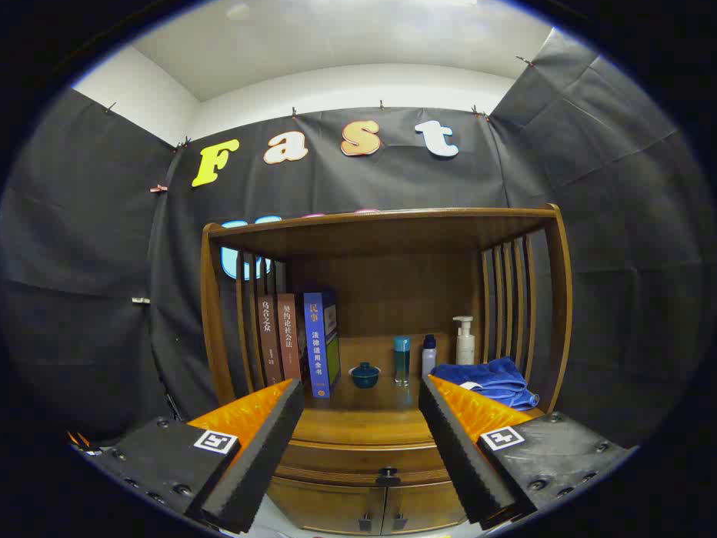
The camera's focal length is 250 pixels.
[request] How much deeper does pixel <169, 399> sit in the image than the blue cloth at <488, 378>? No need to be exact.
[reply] About 21 inches
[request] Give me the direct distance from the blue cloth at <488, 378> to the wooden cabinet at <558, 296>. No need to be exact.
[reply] About 8 inches
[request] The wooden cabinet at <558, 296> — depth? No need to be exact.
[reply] About 12 inches
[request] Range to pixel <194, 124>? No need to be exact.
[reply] About 49 inches
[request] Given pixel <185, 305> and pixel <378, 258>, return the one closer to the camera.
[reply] Pixel <378, 258>
